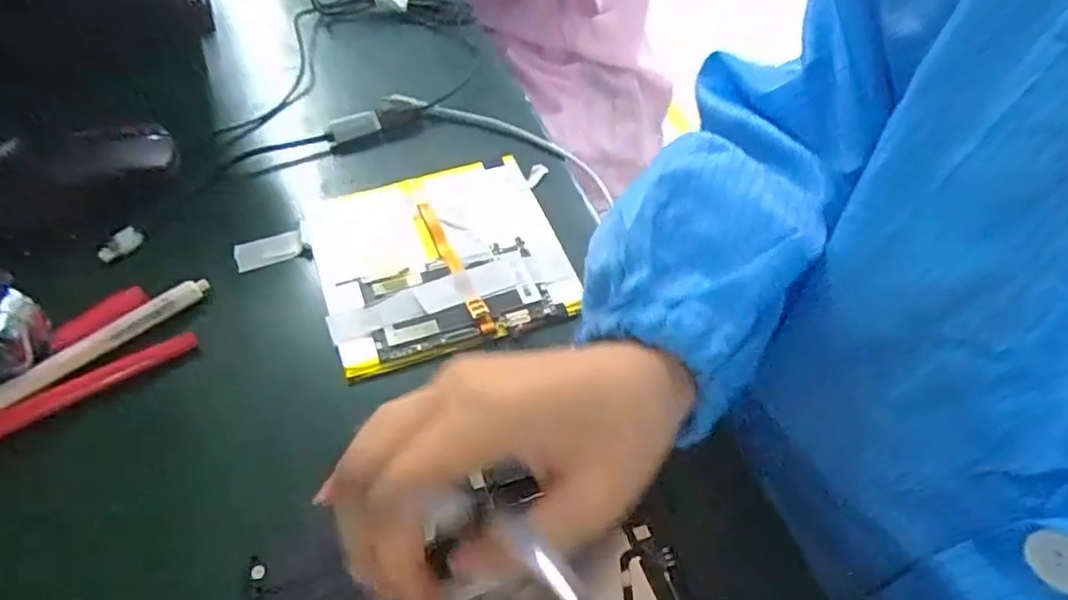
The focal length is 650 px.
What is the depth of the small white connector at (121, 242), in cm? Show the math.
Edges: (98, 259), (142, 232)
Physical size ≈ 2.9 cm
Apparent size = √((142 − 98)² + (259 − 232)²) = 52 px
Depth = focal length × physical size / apparent size = 650 × 2.9 / 52 = 36.2 cm
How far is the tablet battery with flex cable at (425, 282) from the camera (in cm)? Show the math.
Edges: (323, 300), (556, 232)
Physical size ≈ 13.3 cm
Apparent size = √((556 − 323)² + (300 − 232)²) = 243 px
Depth = focal length × physical size / apparent size = 650 × 13.3 / 243 = 35.6 cm
